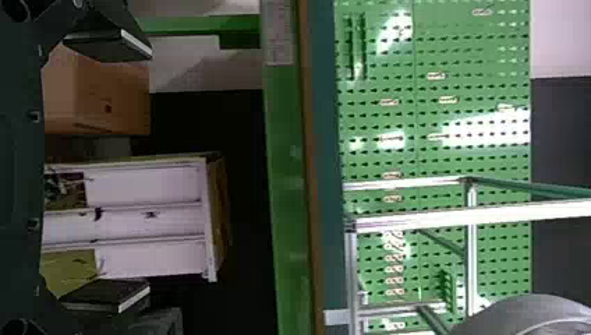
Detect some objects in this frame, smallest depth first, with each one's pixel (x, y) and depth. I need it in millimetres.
- aluminum profile frame: [576, 201]; 412 mm
- brown cardboard box: [82, 95]; 703 mm
- white drawer cabinet: [165, 215]; 853 mm
- green pegboard: [427, 88]; 1240 mm

